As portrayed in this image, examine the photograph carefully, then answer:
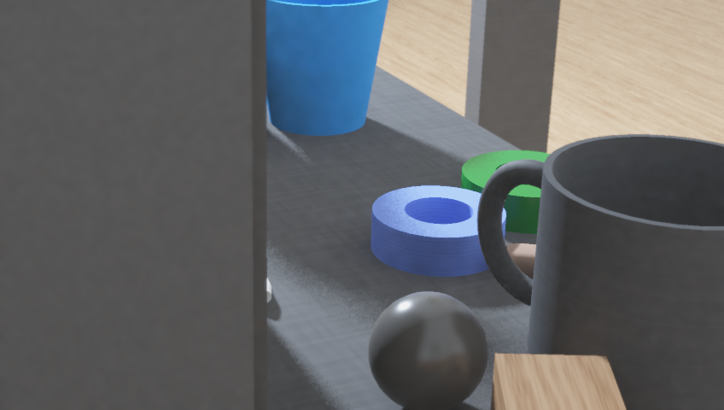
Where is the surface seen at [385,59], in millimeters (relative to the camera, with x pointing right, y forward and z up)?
(76, 3988, 474)

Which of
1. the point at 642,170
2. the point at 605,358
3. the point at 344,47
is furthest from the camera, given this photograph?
the point at 344,47

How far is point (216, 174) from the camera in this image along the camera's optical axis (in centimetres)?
25.7

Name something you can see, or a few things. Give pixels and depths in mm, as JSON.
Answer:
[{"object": "ball", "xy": [428, 351], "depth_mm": 416}]

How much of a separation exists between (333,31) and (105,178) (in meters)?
0.438

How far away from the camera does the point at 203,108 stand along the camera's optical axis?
0.251 metres

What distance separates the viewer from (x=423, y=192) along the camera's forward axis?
1.919ft

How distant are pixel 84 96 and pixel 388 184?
40.4 centimetres

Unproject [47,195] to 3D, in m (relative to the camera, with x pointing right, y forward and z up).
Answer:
(-0.065, 0.254, 0.002)

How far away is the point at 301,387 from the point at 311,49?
279 mm

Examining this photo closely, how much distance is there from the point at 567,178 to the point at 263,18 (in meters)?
0.228

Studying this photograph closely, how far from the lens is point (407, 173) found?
26.02 inches

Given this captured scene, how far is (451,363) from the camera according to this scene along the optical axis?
417 millimetres

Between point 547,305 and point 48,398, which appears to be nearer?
point 48,398

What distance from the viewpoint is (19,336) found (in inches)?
10.44

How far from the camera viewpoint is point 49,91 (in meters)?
0.245

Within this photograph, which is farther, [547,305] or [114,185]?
[547,305]

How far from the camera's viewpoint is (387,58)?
399.8 centimetres
